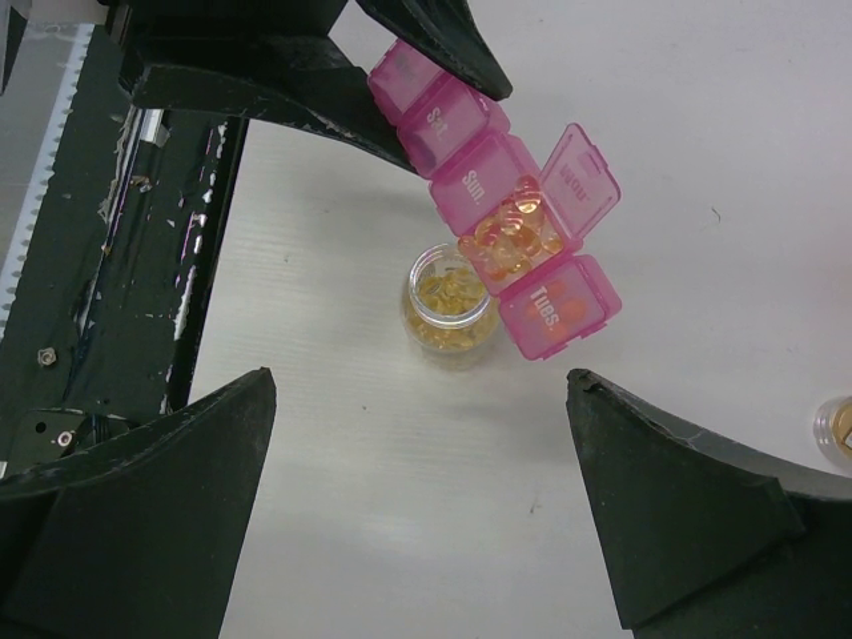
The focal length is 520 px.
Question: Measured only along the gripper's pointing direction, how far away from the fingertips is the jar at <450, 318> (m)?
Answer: Approximately 0.057 m

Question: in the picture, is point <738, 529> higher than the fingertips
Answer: No

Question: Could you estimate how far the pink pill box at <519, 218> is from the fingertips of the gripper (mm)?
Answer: Approximately 79 mm

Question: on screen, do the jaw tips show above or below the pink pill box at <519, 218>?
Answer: Below

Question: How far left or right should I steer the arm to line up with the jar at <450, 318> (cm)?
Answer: 1.2 cm right

